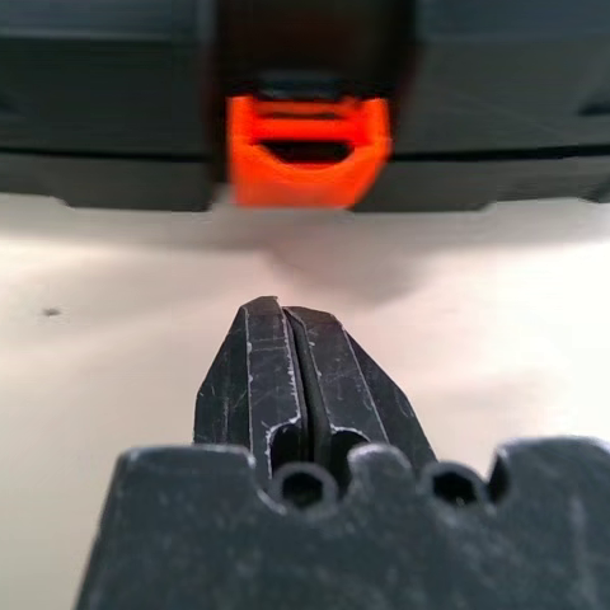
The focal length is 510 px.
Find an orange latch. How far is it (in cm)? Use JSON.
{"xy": [280, 140], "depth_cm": 9.6}
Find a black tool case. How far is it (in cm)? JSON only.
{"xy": [84, 102], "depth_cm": 9.0}
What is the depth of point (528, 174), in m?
0.109
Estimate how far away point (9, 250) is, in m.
0.127
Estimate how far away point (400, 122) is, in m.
0.093
